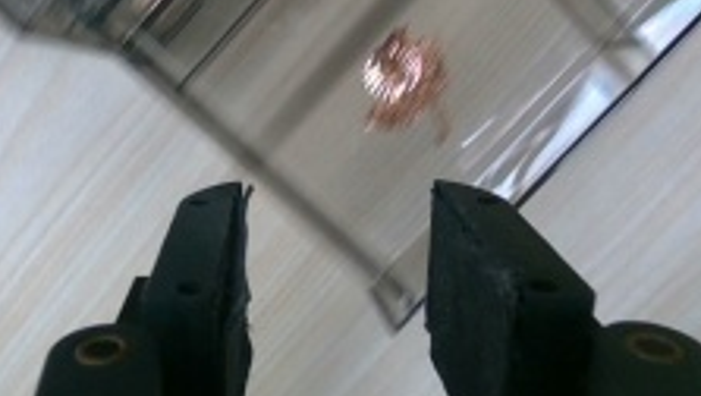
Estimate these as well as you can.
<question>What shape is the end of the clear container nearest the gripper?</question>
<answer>A square corner</answer>
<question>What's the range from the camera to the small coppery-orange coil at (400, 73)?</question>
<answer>0.222m</answer>
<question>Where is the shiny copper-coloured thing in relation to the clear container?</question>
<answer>It appears to be inside the clear container.</answer>
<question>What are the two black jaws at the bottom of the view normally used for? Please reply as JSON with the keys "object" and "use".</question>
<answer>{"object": "black gripper jaws", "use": "grasping and holding objects"}</answer>
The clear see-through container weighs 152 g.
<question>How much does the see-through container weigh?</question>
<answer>152 g</answer>
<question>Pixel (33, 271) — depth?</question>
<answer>0.221m</answer>
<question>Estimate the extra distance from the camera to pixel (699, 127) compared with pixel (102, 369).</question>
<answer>0.168m</answer>
